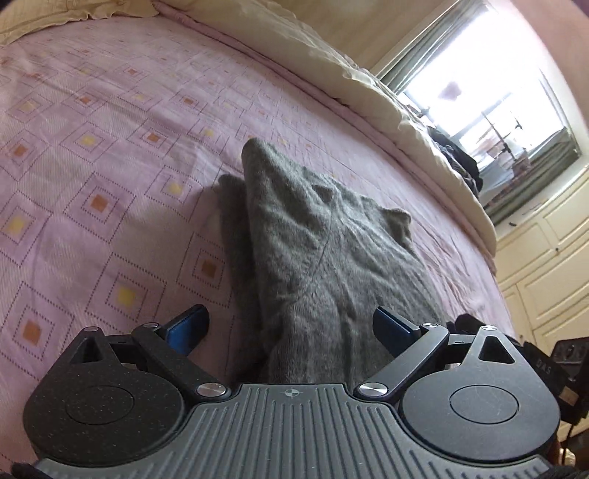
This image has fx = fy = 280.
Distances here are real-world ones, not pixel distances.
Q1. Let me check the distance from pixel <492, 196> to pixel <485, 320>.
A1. approx. 196.2 centimeters

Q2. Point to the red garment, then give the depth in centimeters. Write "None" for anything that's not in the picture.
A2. None

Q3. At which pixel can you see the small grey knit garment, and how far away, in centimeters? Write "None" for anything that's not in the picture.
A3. <324, 251>, 16.0 centimeters

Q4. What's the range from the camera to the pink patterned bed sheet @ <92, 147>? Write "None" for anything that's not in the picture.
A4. approx. 14.4 centimeters

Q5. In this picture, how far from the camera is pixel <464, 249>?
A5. approx. 63.3 centimeters

